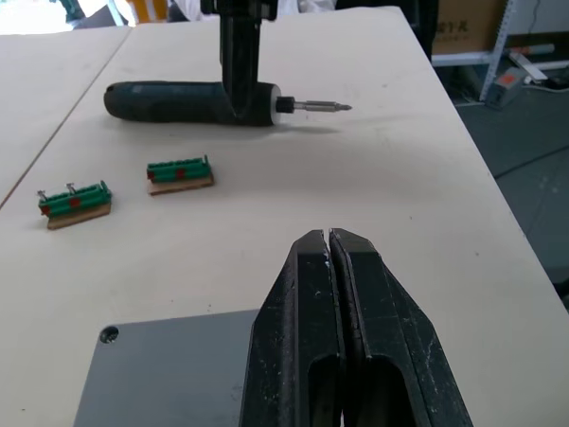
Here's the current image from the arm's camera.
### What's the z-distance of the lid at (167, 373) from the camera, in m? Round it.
I'd estimate 0.14 m.

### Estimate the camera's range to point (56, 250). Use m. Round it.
About 0.26 m.

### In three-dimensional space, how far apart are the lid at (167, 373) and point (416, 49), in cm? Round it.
That's roughly 44 cm.

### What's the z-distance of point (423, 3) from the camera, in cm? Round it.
Somewhere near 94 cm.

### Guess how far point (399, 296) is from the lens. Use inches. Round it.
About 3 in from the camera.

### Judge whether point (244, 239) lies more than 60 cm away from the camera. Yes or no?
no

